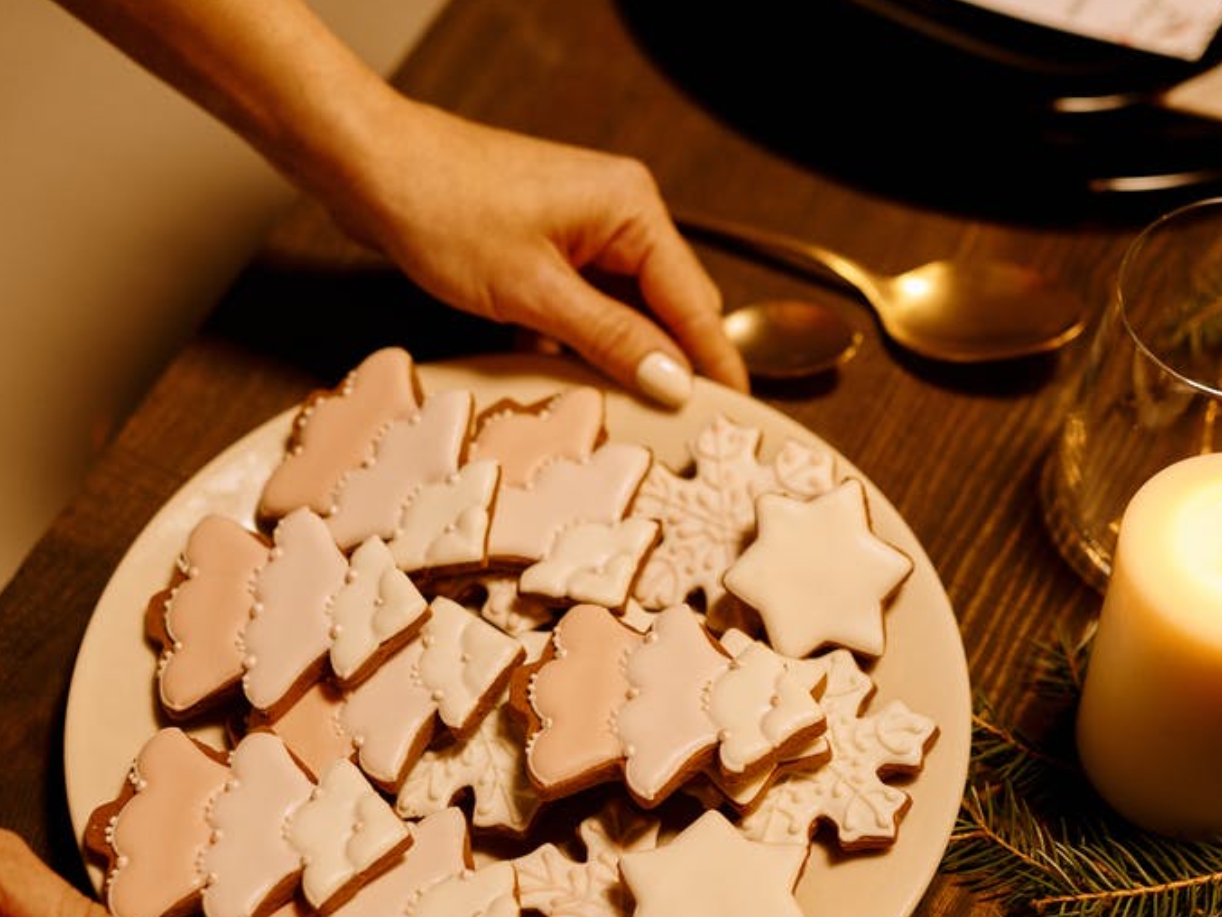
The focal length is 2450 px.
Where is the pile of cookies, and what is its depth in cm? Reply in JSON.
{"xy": [513, 701], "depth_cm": 67.1}
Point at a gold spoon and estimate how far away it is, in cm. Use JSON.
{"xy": [932, 298], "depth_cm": 81.5}
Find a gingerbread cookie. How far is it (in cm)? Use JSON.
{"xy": [715, 508], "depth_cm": 72.1}
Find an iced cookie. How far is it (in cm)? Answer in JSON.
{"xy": [253, 836], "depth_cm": 65.1}
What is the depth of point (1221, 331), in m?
0.781
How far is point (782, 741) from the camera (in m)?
0.648
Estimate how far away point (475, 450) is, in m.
0.739
